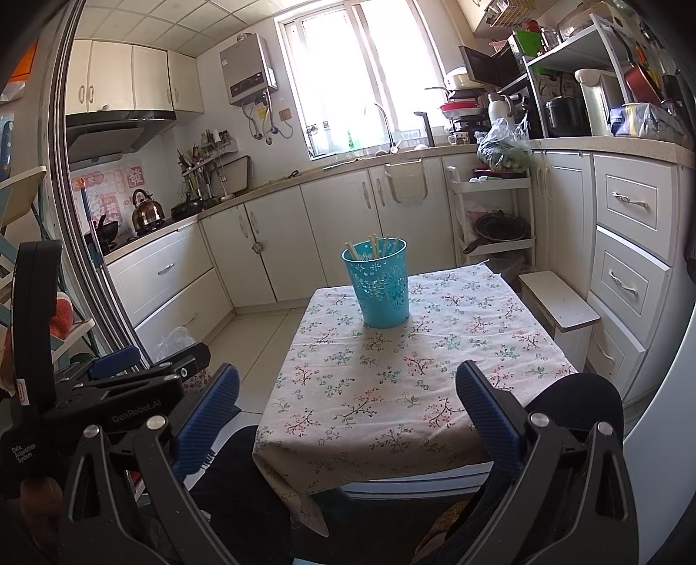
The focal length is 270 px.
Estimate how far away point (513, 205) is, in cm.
110.6
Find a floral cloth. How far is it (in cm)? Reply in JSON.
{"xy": [363, 403], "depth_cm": 37.7}
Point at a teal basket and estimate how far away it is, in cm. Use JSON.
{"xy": [380, 281], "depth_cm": 49.6}
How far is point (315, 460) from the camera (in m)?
0.325
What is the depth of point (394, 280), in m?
0.500
